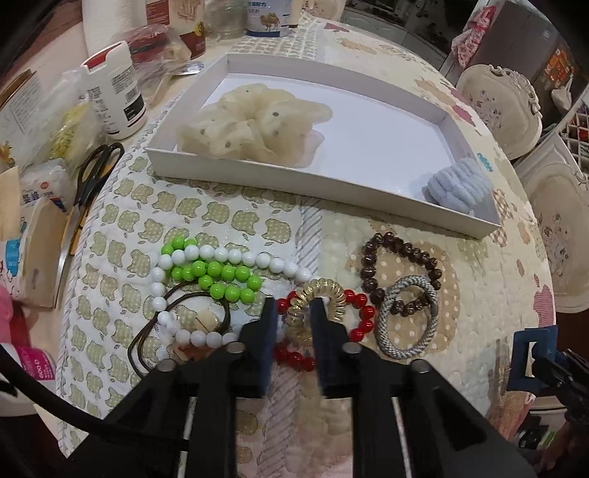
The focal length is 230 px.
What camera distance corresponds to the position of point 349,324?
140mm

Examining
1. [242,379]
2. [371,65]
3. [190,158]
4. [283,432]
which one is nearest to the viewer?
[242,379]

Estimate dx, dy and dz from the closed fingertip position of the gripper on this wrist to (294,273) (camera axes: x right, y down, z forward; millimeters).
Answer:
(0, -18, 13)

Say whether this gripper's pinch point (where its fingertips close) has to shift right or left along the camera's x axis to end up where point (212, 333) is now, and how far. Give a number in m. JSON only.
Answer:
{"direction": "left", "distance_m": 0.046}

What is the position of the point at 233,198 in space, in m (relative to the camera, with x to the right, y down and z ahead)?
(-0.045, -0.036, 0.162)

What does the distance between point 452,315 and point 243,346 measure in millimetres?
172

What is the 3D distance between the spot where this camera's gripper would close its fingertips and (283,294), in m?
0.014

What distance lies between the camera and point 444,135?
25.8 cm

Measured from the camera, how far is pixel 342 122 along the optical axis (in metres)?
0.216

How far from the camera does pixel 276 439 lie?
0.103 metres

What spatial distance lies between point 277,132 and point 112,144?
0.595 feet

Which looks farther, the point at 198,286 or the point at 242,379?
the point at 198,286

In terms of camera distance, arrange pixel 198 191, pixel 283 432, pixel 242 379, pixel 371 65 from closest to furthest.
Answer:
1. pixel 242 379
2. pixel 283 432
3. pixel 198 191
4. pixel 371 65

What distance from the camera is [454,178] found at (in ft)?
0.544

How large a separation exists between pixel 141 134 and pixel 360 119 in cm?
24.2

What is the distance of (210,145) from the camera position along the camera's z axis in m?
0.124

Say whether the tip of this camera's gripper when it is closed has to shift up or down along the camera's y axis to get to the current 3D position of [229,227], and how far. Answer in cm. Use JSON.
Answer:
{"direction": "up", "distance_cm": 4.9}

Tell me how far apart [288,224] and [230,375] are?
114 millimetres

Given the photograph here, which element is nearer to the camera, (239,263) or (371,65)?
(239,263)

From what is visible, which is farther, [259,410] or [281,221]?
[281,221]

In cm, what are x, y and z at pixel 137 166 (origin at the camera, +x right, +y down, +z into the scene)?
(-13.8, -7.0, 15.4)

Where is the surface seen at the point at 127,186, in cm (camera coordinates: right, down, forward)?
(-13.9, -5.1, 14.6)

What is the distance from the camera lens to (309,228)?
162mm

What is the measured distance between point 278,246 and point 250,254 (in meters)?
0.021

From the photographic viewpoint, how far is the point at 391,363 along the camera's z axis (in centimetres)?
6.9

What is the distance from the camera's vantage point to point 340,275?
0.499 ft

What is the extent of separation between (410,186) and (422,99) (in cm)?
17.8
